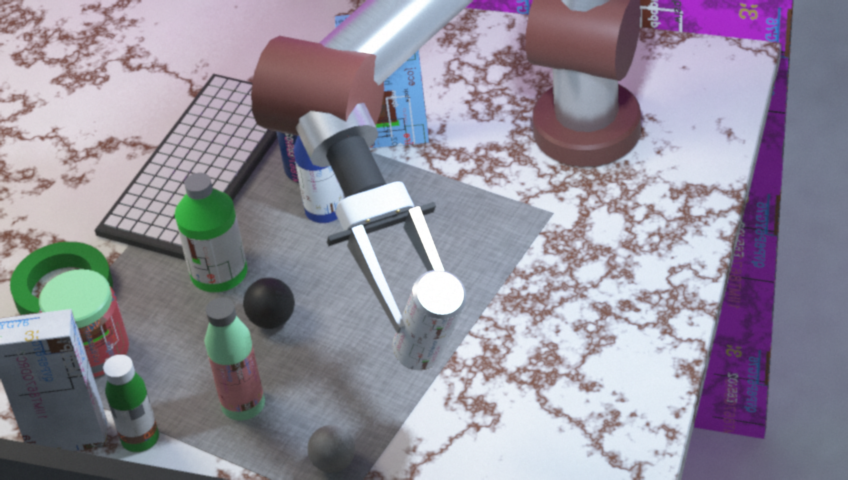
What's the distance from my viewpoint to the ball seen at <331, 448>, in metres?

1.98 metres

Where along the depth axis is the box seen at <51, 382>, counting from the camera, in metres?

1.98 metres

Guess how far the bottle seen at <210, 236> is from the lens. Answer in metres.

2.15 metres

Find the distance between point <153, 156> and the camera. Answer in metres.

2.36 metres

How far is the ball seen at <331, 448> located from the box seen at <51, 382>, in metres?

0.30 metres

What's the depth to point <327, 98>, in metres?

1.96 metres

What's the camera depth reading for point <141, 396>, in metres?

2.00 metres

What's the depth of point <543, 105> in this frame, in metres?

2.34 metres

